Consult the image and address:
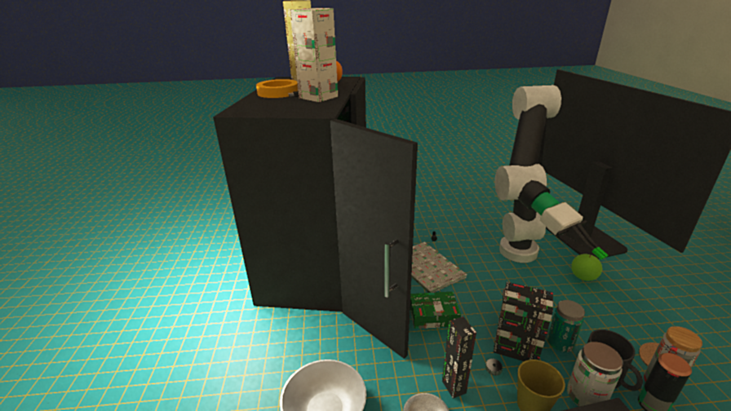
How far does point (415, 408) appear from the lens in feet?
2.67

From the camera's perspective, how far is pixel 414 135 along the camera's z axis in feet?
7.66

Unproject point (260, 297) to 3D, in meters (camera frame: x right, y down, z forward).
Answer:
(-0.289, 0.253, 1.075)

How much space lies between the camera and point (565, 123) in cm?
135.0

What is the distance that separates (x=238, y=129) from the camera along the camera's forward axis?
2.756 feet

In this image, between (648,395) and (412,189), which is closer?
(412,189)

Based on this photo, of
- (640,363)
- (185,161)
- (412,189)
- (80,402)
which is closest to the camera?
(412,189)

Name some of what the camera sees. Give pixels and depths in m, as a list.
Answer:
- jar [594,374]: 0.756 m
- cup [539,383]: 0.824 m

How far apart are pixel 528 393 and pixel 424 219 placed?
2.612ft

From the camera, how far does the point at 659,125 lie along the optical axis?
103.2cm

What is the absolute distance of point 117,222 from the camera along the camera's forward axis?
1515 mm

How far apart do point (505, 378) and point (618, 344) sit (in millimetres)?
264

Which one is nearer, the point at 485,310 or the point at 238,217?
the point at 238,217

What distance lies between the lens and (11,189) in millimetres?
1792

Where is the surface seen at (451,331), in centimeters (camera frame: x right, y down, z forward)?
(17.2, 25.2, 78.0)

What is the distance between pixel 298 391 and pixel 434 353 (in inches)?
13.01

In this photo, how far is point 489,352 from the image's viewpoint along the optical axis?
939 mm

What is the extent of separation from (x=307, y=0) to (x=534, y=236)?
3.117 feet
